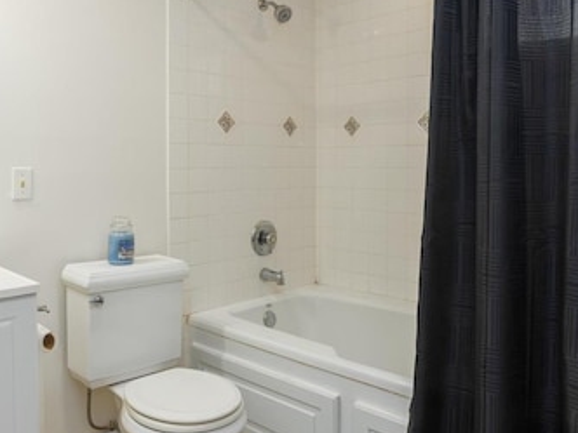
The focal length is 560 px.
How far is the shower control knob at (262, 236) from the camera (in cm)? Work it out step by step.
Opposite edges: (264, 220), (264, 256)
Physical size ≈ 19.2 cm
Apparent size = 256 − 220 = 36 px
Distance = focal length × physical size ÷ apparent size = 560 × 19.2 ÷ 36 = 298.7 cm
